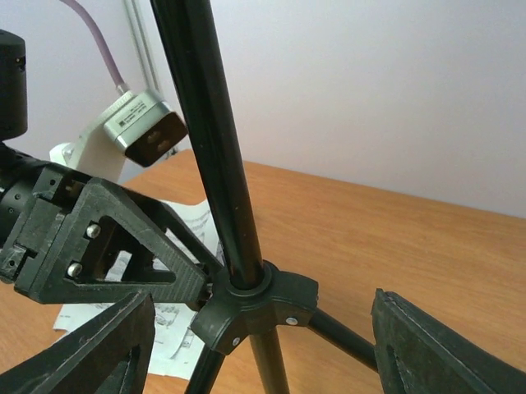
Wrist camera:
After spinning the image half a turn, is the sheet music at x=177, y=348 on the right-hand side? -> yes
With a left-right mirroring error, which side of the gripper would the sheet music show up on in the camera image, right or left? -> right
